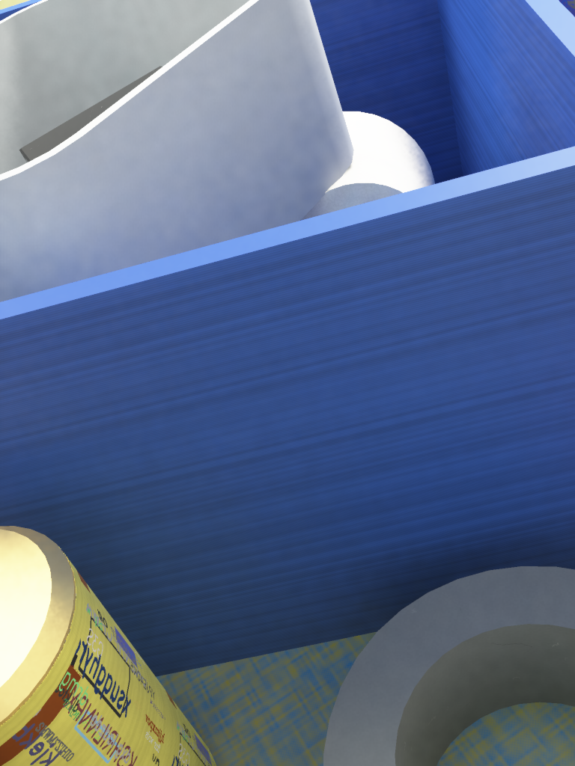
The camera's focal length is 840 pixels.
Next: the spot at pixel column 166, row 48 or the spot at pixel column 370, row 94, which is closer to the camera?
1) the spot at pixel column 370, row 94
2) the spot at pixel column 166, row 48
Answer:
2
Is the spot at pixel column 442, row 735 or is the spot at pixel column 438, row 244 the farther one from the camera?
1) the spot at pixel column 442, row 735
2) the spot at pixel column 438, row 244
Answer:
1
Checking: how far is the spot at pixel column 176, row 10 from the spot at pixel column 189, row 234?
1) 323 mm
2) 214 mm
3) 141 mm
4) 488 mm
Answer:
3
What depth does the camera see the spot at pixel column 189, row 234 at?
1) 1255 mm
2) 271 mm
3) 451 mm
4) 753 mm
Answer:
2
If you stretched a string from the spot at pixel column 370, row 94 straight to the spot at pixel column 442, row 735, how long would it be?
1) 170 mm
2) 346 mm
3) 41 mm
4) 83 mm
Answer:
2
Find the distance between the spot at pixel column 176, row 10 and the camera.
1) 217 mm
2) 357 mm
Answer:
2
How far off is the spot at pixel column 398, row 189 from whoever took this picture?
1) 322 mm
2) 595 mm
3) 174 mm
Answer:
1
